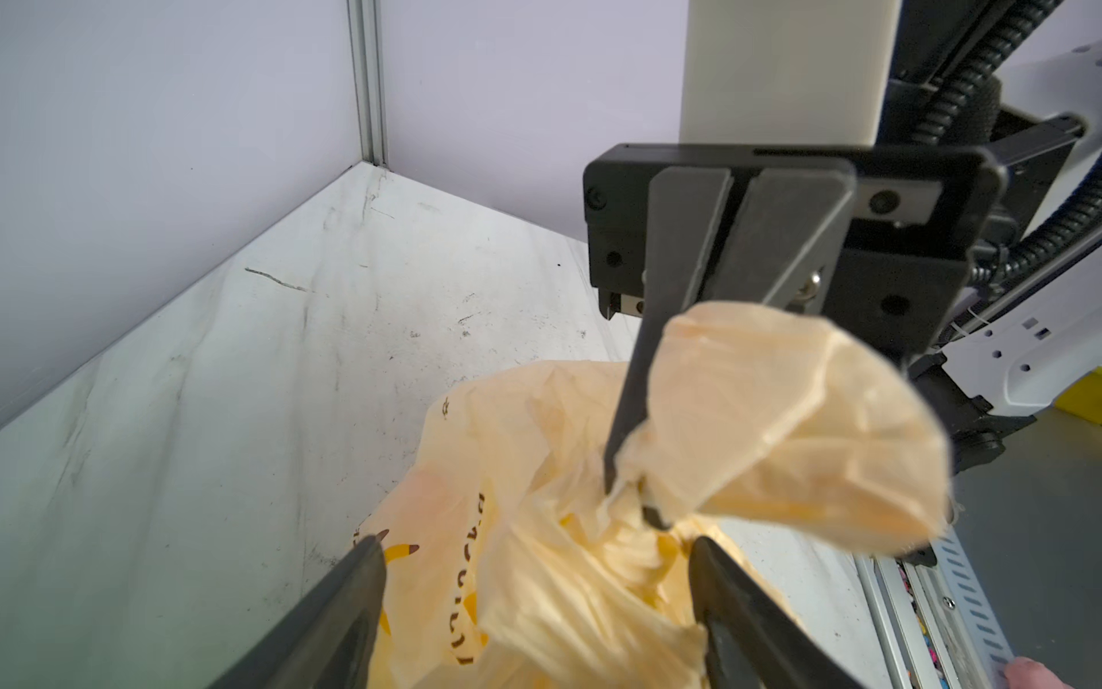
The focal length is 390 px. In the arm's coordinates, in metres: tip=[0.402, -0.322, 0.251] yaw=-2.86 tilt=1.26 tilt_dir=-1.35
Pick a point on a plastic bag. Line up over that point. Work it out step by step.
Plastic bag: at (568, 623)
Going straight down, the gripper lands at: (471, 685)
Gap right in the picture ~ 0.006 m
Gap up in the picture ~ -0.013 m, ignoring height (the point only appears above the landing spot because of the viewpoint)
Picture right, in the arm's axes = (cos(yaw), sin(yaw)) = (cos(-2.86), sin(-2.86)) = (-0.961, -0.278)
Picture up, in the arm's axes = (-sin(yaw), cos(yaw)) = (0.278, -0.961)
Move = gap right * picture right + gap up * picture up = 0.006 * (-0.961, -0.278) + (-0.013) * (0.278, -0.961) = (-0.009, 0.011) m
Goal = tip + move = (0.402, -0.322) + (-0.009, 0.011) = (0.393, -0.311) m
Length of the move = sqrt((-0.009)**2 + 0.011**2) = 0.014 m
Lined up already (within 0.02 m)? 0.014 < 0.02, so yes
